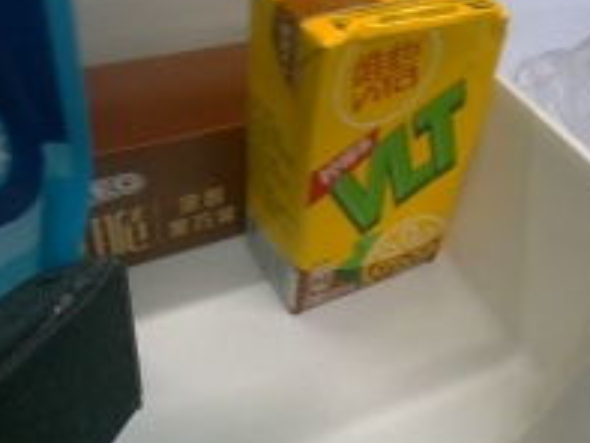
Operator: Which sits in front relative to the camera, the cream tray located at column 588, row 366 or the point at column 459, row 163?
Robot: The cream tray located at column 588, row 366
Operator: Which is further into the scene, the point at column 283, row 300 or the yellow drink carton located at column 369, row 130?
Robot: The point at column 283, row 300
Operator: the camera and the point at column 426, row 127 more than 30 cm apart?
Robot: No
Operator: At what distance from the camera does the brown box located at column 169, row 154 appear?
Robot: Roughly 21.6 cm
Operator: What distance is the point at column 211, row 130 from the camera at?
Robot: Roughly 21.8 cm
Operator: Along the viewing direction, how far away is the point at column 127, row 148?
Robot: Roughly 20.9 cm
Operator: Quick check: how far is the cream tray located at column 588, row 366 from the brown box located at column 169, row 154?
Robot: Roughly 14.2 cm
